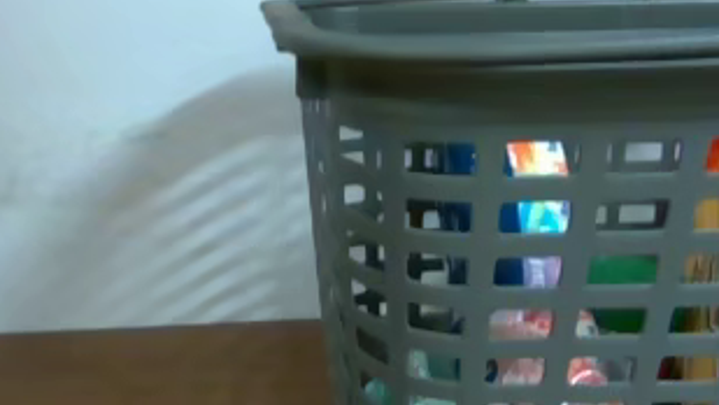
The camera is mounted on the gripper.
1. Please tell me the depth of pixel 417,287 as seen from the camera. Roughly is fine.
approx. 12 inches
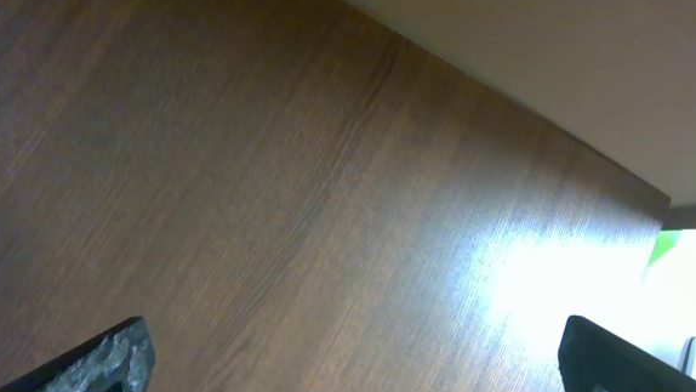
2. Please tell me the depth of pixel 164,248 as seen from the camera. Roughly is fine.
approx. 16 inches
